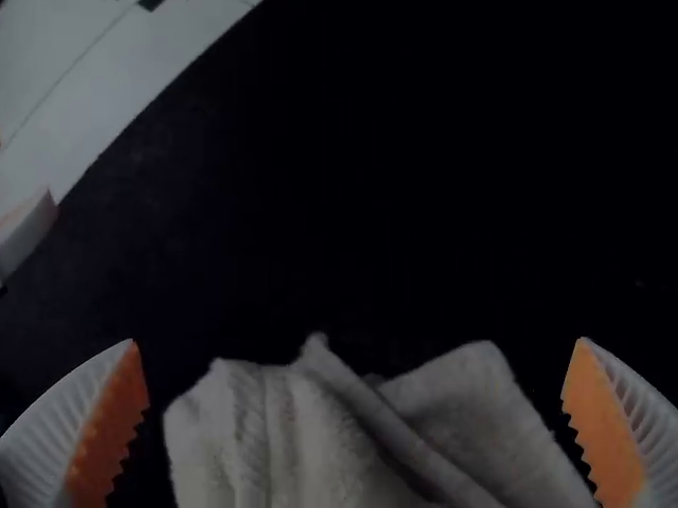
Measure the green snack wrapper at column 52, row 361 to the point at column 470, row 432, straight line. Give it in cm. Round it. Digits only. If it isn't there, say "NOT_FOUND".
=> NOT_FOUND
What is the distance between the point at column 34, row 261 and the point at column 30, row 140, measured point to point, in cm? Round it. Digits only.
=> 18
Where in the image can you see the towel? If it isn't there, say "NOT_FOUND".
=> column 307, row 435
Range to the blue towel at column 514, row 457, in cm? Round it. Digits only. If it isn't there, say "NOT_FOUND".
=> NOT_FOUND
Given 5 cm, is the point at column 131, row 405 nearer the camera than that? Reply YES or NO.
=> NO
